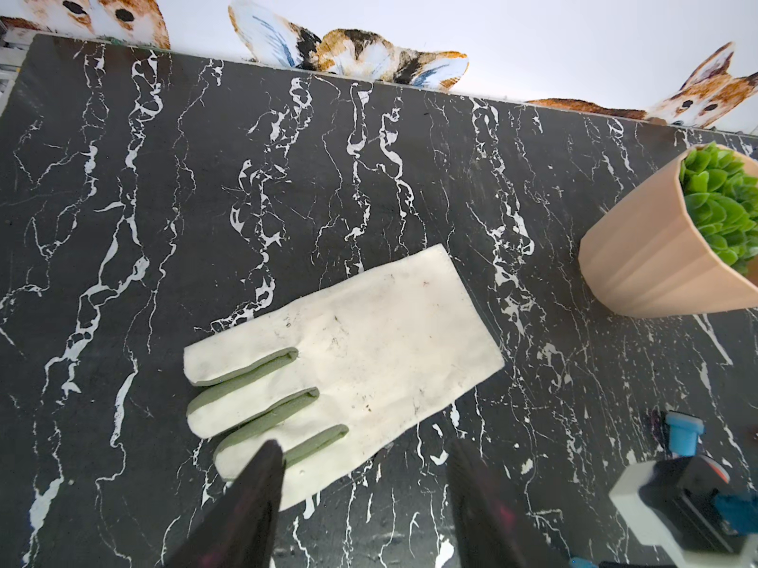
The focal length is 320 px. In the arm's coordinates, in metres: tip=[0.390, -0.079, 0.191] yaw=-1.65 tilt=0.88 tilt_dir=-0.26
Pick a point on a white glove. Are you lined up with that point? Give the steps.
White glove: pixel (355, 361)
Going straight down, the gripper lands at: (324, 434)
Gap right in the image ≈ 0.024 m
Gap up in the image ≈ 0.052 m
Image right, in the arm's axes = (cos(yaw), sin(yaw)) = (cos(-1.65), sin(-1.65)) = (-0.079, -0.997)
Image up, in the arm's axes = (-sin(yaw), cos(yaw)) = (0.997, -0.079)
Move = gap right × image right + gap up × image up = 0.024 × (-0.079, -0.997) + 0.052 × (0.997, -0.079) = (0.050, -0.028) m
New position = tip + move = (0.390, -0.079) + (0.050, -0.028) = (0.440, -0.107) m
Distance to move = √(0.050² + (-0.028)²) = 0.057 m
Lined up (within 0.02 m)? 0.057 ≥ 0.02, so no
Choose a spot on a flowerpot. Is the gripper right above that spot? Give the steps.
Flowerpot: pixel (652, 269)
Going straight down, the gripper lands at: (324, 434)
Gap right in the image ≈ 0.274 m
Gap up in the image ≈ 0.123 m
Image right, in the arm's axes = (cos(yaw), sin(yaw)) = (cos(-1.65), sin(-1.65)) = (-0.079, -0.997)
Image up, in the arm's axes = (-sin(yaw), cos(yaw)) = (0.997, -0.079)
Move = gap right × image right + gap up × image up = 0.274 × (-0.079, -0.997) + 0.123 × (0.997, -0.079) = (0.101, -0.283) m
New position = tip + move = (0.390, -0.079) + (0.101, -0.283) = (0.491, -0.362) m
Distance to move = √(0.101² + (-0.283)²) = 0.300 m
Lined up (within 0.02 m)? 0.300 ≥ 0.02, so no
